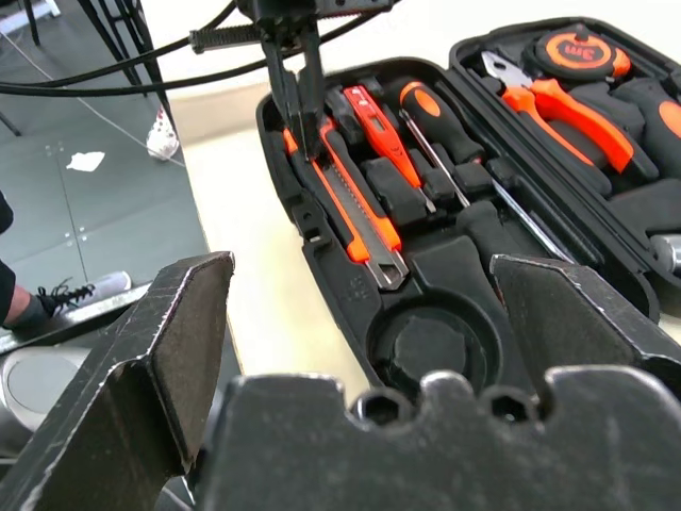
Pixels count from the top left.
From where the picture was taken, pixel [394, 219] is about 0.24 m away.
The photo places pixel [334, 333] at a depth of 0.22 m.
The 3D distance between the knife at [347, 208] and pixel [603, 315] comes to 0.18 m.
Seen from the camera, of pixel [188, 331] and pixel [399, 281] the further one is pixel [399, 281].
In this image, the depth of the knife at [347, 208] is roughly 0.24 m.
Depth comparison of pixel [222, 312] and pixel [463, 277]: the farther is pixel [463, 277].
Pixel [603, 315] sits 0.06 m from the camera.
